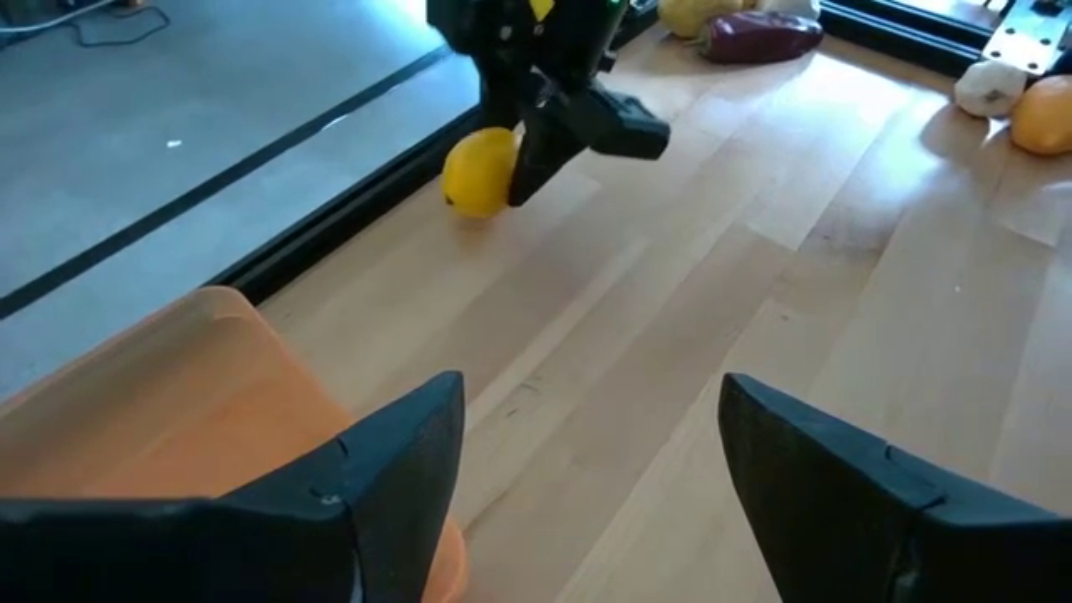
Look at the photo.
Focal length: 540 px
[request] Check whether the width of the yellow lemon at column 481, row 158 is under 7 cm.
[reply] yep
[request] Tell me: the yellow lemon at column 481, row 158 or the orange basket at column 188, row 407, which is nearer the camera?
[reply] the orange basket
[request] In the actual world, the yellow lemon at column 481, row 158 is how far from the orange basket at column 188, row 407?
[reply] 21.5 cm
